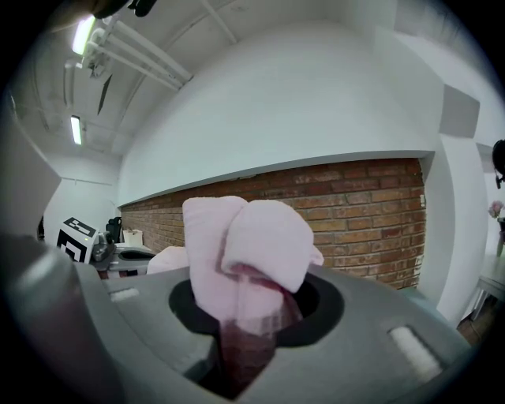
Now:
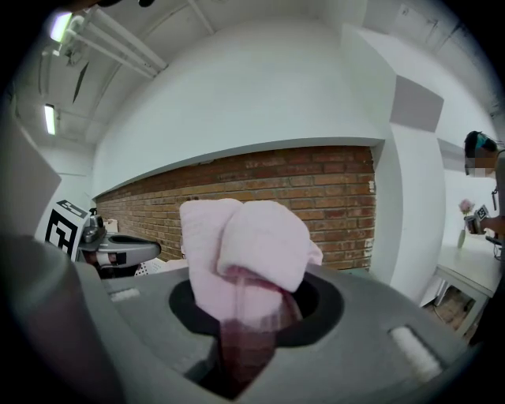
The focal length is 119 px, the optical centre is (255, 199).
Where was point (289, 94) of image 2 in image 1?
[341, 102]
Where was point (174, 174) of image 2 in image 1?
[209, 189]
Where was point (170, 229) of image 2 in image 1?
hidden
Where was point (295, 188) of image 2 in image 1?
[352, 207]
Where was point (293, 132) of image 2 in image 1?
[354, 144]
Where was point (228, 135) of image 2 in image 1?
[279, 147]
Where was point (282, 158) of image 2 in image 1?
[336, 172]
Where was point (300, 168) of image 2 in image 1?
[356, 184]
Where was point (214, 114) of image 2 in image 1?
[258, 123]
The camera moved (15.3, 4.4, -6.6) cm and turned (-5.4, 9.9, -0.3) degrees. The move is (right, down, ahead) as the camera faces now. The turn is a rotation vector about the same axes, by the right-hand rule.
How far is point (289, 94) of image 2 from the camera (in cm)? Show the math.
Same point in image 1: (341, 102)
Lens distortion: too large to triangulate
Depth by eye ≈ 44.8 cm
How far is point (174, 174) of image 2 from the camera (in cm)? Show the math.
Same point in image 1: (209, 189)
Lens distortion: too large to triangulate
Depth by eye ≈ 79.7 cm
